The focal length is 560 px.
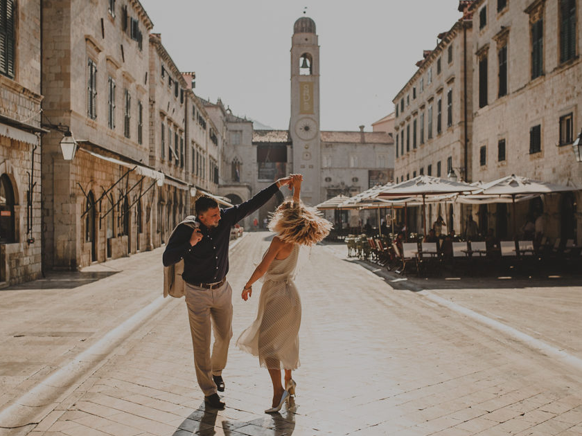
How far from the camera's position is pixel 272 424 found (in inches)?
170

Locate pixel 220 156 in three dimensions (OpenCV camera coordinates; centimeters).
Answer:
(-833, -734, 6604)

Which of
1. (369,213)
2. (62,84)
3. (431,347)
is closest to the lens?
(431,347)

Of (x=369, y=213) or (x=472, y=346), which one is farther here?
(x=369, y=213)

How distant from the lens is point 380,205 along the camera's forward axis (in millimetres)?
23669

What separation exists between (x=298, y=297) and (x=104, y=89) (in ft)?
56.4

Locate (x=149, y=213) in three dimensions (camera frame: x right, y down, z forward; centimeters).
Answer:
(-692, -22, 2716)

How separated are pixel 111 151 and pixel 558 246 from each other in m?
14.0

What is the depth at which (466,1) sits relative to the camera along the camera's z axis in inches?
1188

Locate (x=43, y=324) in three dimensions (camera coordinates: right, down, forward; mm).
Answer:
(-3708, 1592, 8290)

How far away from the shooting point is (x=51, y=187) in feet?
52.3

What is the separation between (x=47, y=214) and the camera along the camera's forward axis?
1605cm

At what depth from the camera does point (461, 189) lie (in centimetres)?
1524

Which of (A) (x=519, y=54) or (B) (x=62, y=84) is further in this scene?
(A) (x=519, y=54)

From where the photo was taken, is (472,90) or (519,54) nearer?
(519,54)

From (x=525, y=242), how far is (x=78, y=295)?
11.8m

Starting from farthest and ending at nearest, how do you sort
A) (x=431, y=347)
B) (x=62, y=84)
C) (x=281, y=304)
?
(x=62, y=84), (x=431, y=347), (x=281, y=304)

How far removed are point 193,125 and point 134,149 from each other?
1846cm

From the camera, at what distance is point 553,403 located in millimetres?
4864

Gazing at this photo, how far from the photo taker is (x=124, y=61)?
22340 mm

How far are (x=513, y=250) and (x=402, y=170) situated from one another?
90.0 feet

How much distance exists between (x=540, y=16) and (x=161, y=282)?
50.3 ft

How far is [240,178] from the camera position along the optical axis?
7444cm
